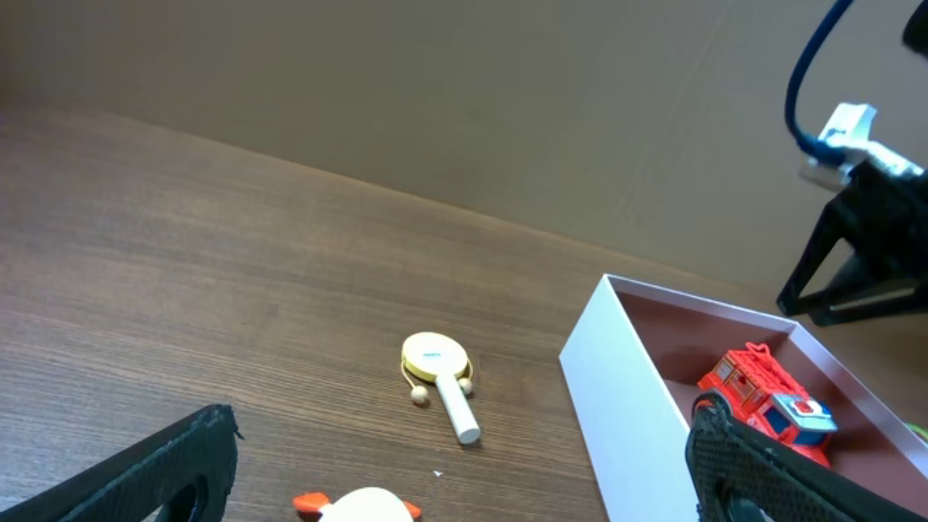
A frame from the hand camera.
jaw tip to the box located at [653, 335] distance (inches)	13.3
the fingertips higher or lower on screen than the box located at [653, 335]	lower
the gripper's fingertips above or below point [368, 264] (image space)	below
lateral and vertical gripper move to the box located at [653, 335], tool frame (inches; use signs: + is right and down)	6.2, 6.2
